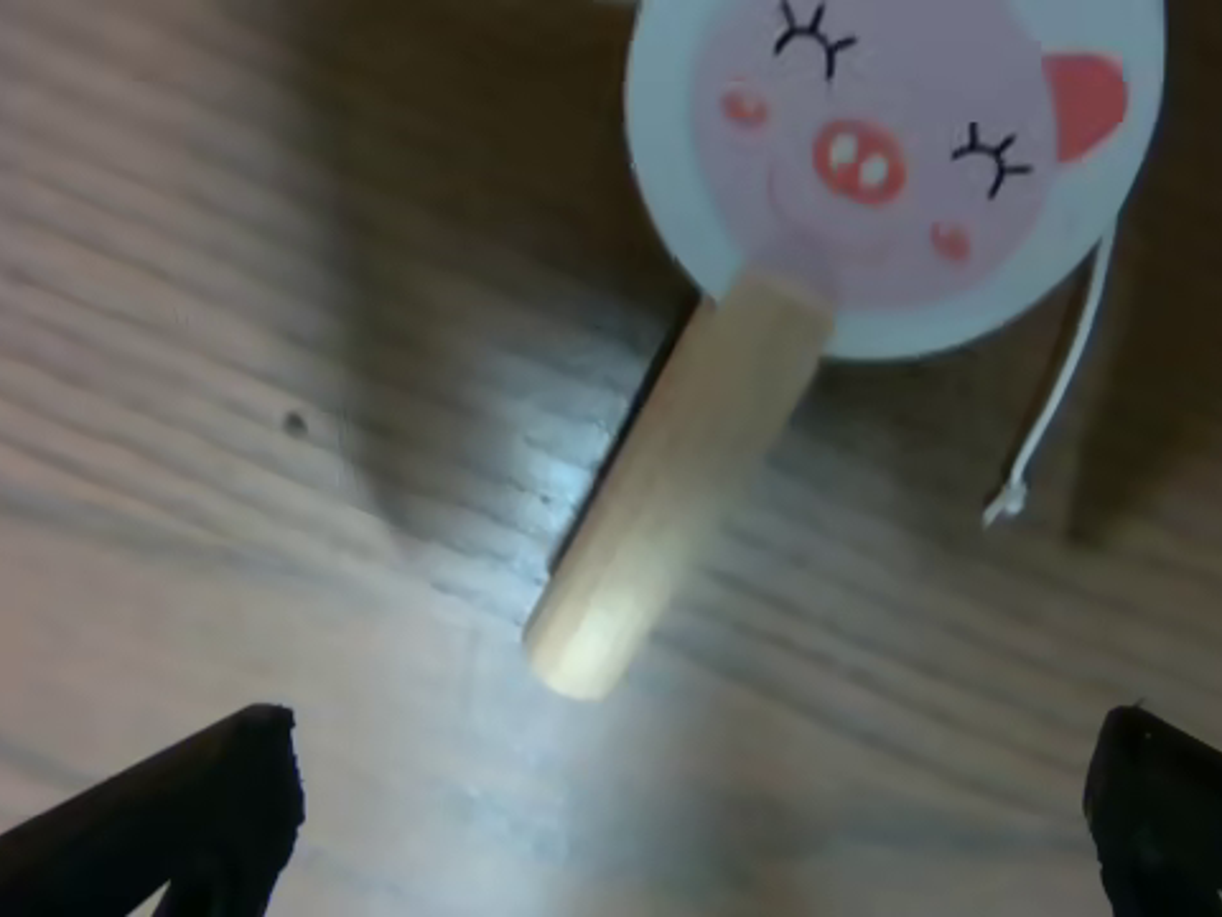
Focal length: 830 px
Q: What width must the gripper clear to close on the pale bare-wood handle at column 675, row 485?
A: 1.4 cm
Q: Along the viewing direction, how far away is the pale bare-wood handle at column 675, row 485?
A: 9.3 cm
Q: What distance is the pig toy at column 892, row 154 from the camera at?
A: 7.9 cm
